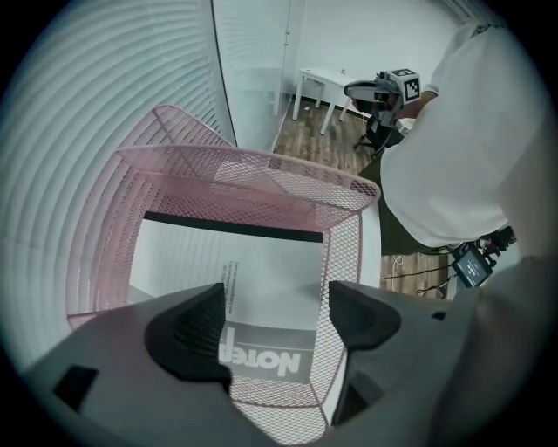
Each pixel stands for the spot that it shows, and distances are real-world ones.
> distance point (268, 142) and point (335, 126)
About 3.4 feet.
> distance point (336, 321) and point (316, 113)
About 6.7 feet.
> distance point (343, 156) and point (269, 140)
About 2.6 feet.
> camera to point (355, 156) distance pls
About 4.2 feet.
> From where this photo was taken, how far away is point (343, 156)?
About 4.1 feet.
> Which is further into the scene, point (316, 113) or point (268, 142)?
Point (316, 113).
